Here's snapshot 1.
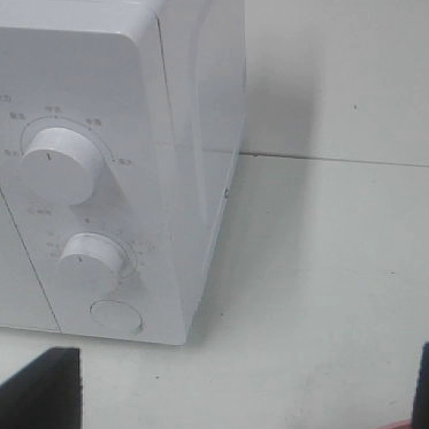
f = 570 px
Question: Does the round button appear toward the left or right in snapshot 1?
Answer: Left.

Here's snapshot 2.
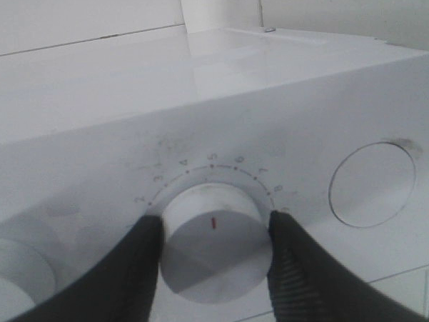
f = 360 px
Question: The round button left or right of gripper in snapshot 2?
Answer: Right.

